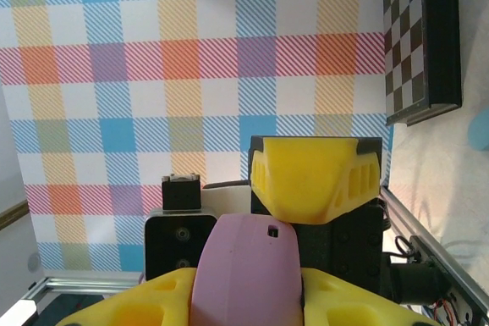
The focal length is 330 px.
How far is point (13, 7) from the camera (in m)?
0.771
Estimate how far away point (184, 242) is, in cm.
18.2
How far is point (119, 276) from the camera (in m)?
0.949
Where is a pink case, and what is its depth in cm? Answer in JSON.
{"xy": [245, 309], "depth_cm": 7.3}
